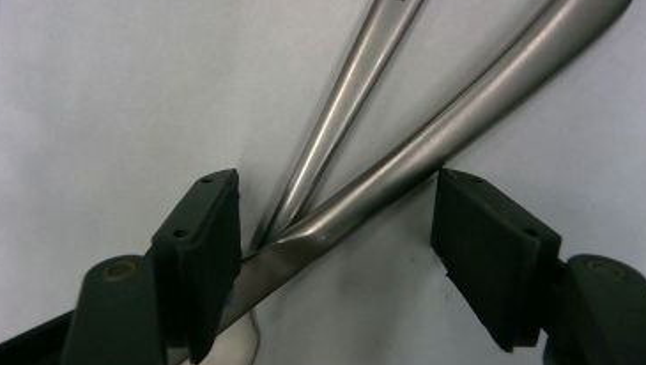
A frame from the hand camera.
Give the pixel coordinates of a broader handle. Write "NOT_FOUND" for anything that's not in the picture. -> (x=484, y=91)
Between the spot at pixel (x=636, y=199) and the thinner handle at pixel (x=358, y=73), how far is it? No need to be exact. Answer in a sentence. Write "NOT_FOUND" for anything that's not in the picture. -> The spot at pixel (x=636, y=199) lies at a distance from the thinner handle at pixel (x=358, y=73) of about 8cm.
